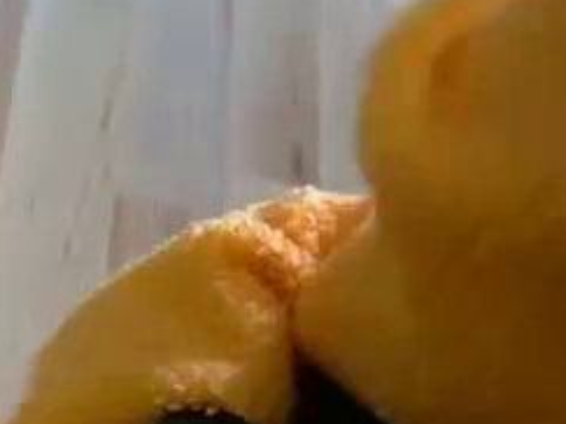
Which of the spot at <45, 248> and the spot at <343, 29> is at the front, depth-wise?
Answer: spot at <45, 248>
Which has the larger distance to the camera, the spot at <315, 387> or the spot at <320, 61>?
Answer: spot at <320, 61>
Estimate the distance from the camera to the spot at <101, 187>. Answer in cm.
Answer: 28.3
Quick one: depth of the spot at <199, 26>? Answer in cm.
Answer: 33.1
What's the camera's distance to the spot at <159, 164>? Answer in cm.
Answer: 29.7
